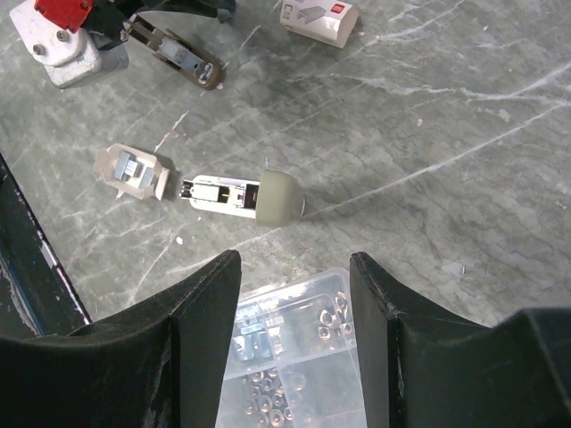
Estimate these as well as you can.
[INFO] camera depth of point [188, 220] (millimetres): 352
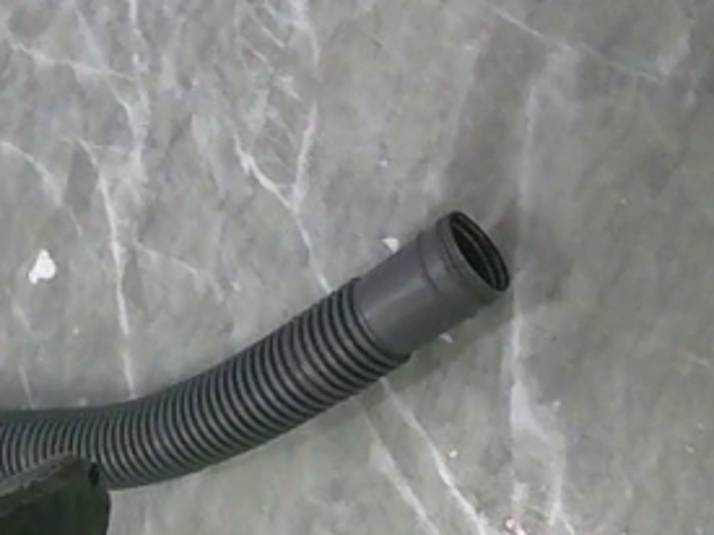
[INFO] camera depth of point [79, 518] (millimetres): 142
